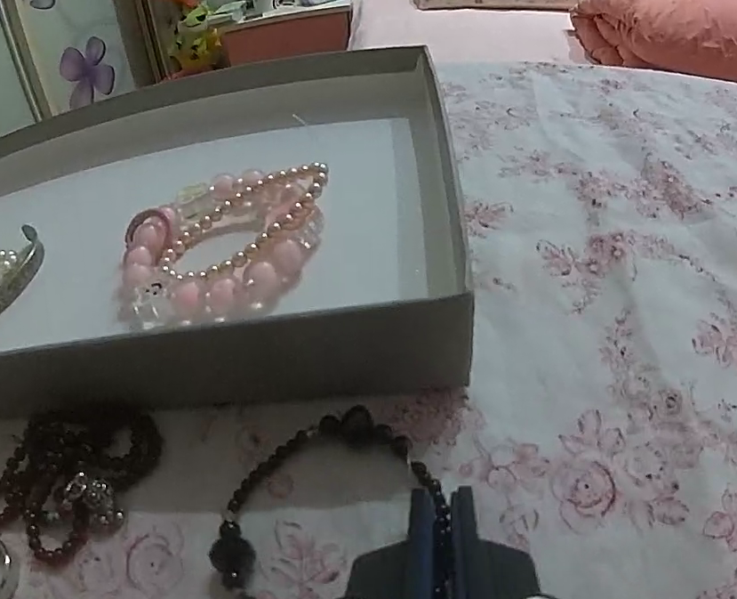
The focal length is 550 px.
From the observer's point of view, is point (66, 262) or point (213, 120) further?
point (213, 120)

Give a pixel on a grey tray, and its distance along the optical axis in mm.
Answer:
(177, 364), 140 mm

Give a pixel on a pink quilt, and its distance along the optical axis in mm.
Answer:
[728, 35], 837 mm

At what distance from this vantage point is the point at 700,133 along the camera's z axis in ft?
0.848

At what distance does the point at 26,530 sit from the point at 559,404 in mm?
163

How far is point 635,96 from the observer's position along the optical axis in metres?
0.297

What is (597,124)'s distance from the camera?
0.874 feet

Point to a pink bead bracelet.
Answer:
(221, 257)

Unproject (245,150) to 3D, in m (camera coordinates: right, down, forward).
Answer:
(-0.065, -0.078, 0.274)

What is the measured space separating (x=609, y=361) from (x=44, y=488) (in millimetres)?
176

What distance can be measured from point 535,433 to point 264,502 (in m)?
0.074

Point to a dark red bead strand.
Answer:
(75, 489)

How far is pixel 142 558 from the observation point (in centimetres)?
12.3

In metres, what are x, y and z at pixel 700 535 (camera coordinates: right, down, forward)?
(0.081, 0.056, 0.107)

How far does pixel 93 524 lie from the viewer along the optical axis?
0.433 feet

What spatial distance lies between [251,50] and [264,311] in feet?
6.243

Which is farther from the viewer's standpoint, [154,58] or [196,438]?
[154,58]

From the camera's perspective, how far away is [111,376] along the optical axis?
143mm

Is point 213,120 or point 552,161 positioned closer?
point 552,161

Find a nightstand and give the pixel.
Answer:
(284, 26)

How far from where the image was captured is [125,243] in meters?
0.212

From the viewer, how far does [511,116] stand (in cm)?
27.8

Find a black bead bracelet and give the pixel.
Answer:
(301, 506)
